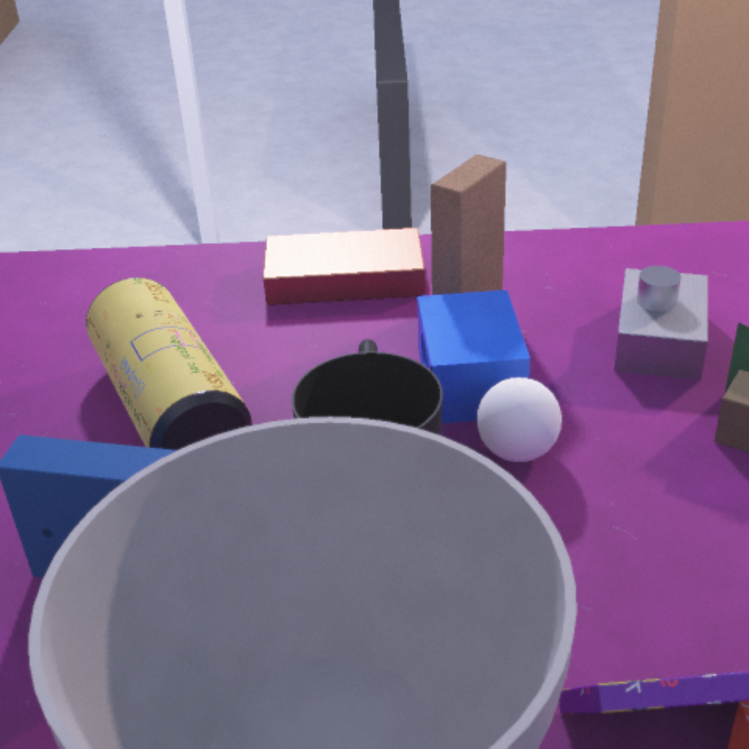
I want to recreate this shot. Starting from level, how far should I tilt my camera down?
about 36°
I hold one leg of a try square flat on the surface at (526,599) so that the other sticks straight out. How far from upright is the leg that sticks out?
about 74°
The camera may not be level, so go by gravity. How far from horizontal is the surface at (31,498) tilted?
about 90°
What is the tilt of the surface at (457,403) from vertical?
about 0°
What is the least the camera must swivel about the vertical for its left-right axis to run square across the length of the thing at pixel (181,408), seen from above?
about 25°
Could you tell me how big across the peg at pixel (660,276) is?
about 2.4 cm
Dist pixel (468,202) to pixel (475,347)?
about 8.7 cm
